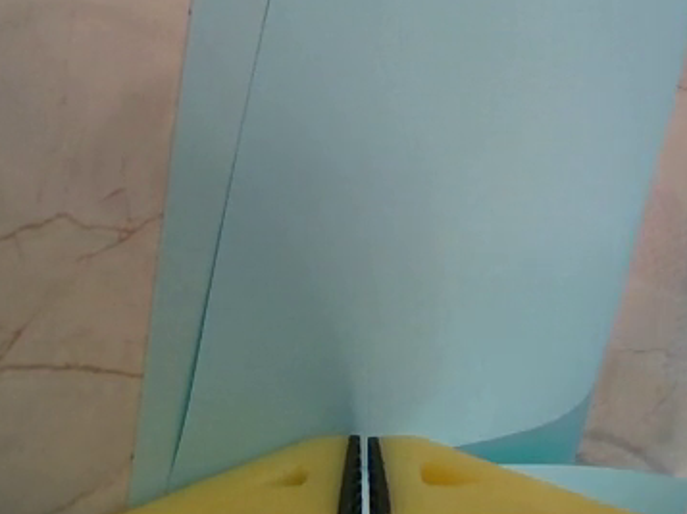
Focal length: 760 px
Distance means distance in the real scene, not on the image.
A straight line from the spot at pixel (35, 312) to the spot at pixel (131, 168) would be 1.4cm long.
The camera sees the spot at pixel (562, 401) at a depth of 13.6cm.
In the comparison between the spot at pixel (64, 347) and the spot at pixel (453, 343), the closer to the camera is the spot at pixel (64, 347).
